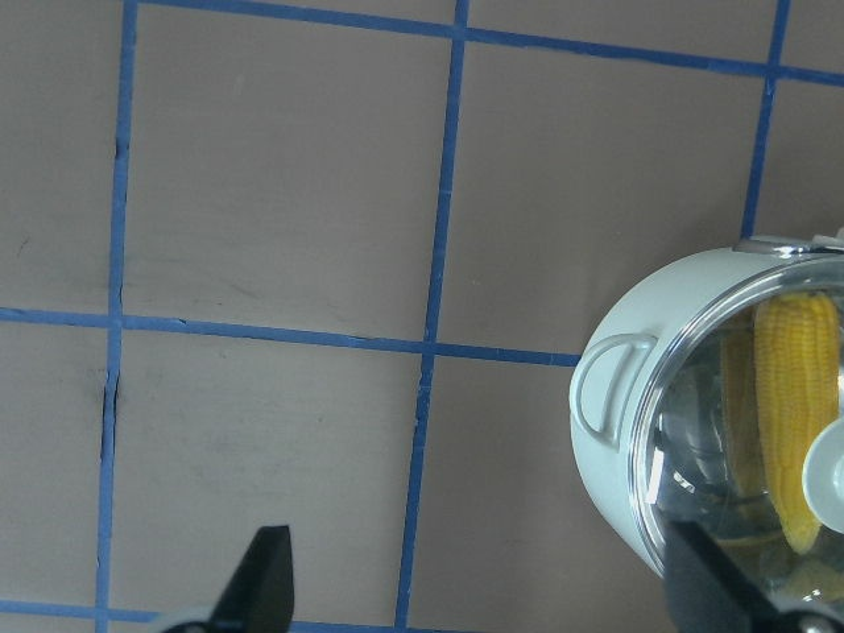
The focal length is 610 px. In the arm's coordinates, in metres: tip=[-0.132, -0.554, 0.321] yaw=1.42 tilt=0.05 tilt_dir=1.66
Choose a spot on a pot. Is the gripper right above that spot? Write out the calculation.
Pot: pixel (652, 368)
Where the gripper would land: (423, 353)
Gap right in the image ≈ 0.128 m
Gap up in the image ≈ 0.007 m (measured parallel to the ground, though from here the point appears below the landing spot)
Image right, in the arm's axes = (cos(yaw), sin(yaw)) = (cos(1.42), sin(1.42)) = (0.150, 0.989)
Image up, in the arm's axes = (-sin(yaw), cos(yaw)) = (-0.989, 0.150)
Move = gap right · image right + gap up · image up = 0.128 · (0.150, 0.989) + 0.007 · (-0.989, 0.150) = (0.012, 0.128) m
New position = tip + move = (-0.132, -0.554) + (0.012, 0.128) = (-0.120, -0.426) m
Length of the move = √(0.012² + 0.128²) = 0.129 m
Lined up (within 0.02 m)? 0.129 ≥ 0.02, so no
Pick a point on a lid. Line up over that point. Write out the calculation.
Lid: pixel (736, 454)
Where the gripper would land: (423, 353)
Gap right in the image ≈ 0.229 m
Gap up in the image ≈ -0.073 m
Image right, in the arm's axes = (cos(yaw), sin(yaw)) = (cos(1.42), sin(1.42)) = (0.150, 0.989)
Image up, in the arm's axes = (-sin(yaw), cos(yaw)) = (-0.989, 0.150)
Move = gap right · image right + gap up · image up = 0.229 · (0.150, 0.989) + (-0.073) · (-0.989, 0.150) = (0.107, 0.216) m
New position = tip + move = (-0.132, -0.554) + (0.107, 0.216) = (-0.025, -0.338) m
Length of the move = √(0.107² + 0.216²) = 0.241 m
Already lined up (within 0.02 m)? 0.241 ≥ 0.02, so no
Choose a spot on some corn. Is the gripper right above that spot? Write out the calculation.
Corn: pixel (795, 335)
Where the gripper would land: (423, 353)
Gap right in the image ≈ 0.241 m
Gap up in the image ≈ 0.020 m
Image right, in the arm's axes = (cos(yaw), sin(yaw)) = (cos(1.42), sin(1.42)) = (0.150, 0.989)
Image up, in the arm's axes = (-sin(yaw), cos(yaw)) = (-0.989, 0.150)
Move = gap right · image right + gap up · image up = 0.241 · (0.150, 0.989) + 0.020 · (-0.989, 0.150) = (0.016, 0.241) m
New position = tip + move = (-0.132, -0.554) + (0.016, 0.241) = (-0.116, -0.313) m
Length of the move = √(0.016² + 0.241²) = 0.242 m
Lined up (within 0.02 m)? 0.242 ≥ 0.02, so no
